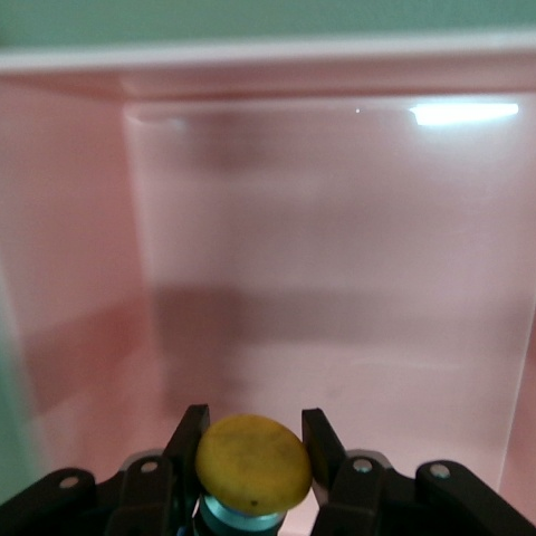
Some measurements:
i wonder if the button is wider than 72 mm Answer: no
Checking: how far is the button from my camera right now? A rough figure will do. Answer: I'd say 130 mm.
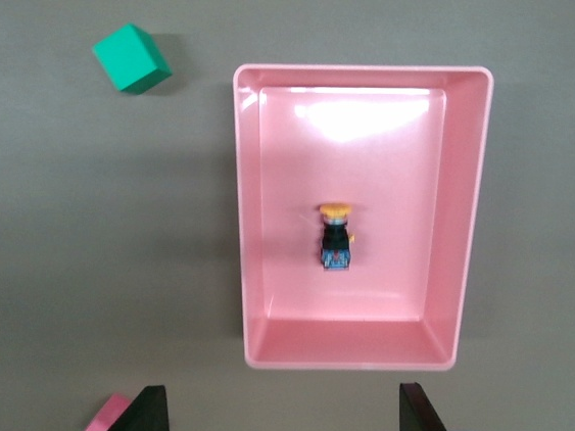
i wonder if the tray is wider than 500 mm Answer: no
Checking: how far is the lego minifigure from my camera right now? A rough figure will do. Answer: I'd say 483 mm.
